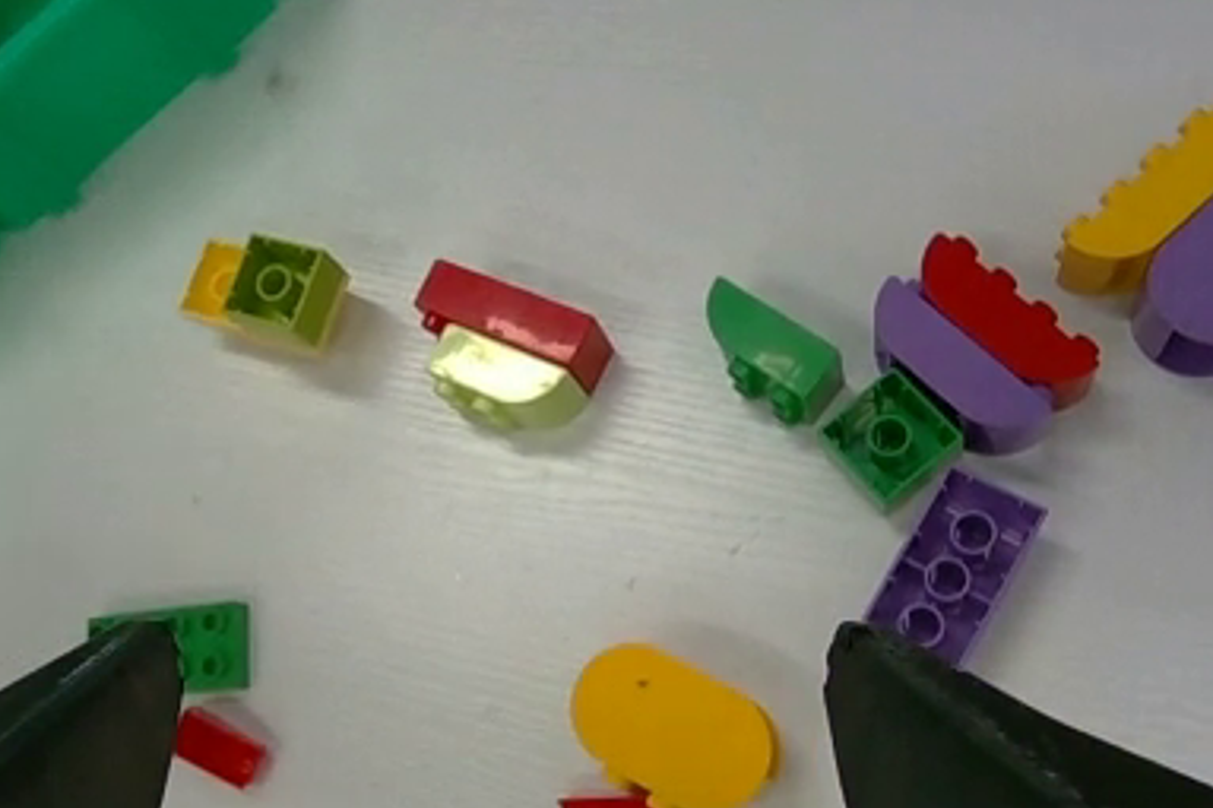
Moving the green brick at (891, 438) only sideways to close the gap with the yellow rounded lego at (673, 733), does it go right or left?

left

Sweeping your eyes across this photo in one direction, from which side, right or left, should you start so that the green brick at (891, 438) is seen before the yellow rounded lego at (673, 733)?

right

